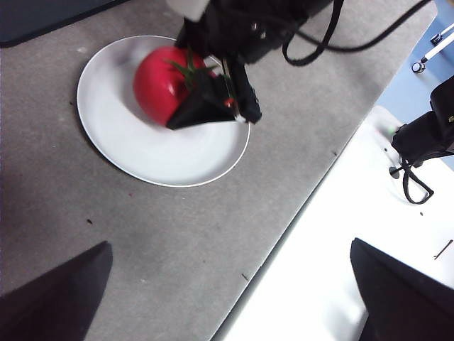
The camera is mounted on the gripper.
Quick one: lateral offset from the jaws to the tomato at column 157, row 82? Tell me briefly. 7.1 centimetres to the left or so.
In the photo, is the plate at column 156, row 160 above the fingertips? Yes.
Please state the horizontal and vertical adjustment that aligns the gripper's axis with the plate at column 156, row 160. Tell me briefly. Go 8.0 centimetres to the left and 3.7 centimetres down.
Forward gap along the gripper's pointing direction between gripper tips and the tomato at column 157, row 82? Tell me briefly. Roughly 20.9 centimetres ahead of the tips.
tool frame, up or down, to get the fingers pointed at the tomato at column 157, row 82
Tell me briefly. The gripper should go up.
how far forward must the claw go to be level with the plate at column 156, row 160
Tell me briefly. The plate at column 156, row 160 is 21.3 centimetres ahead.
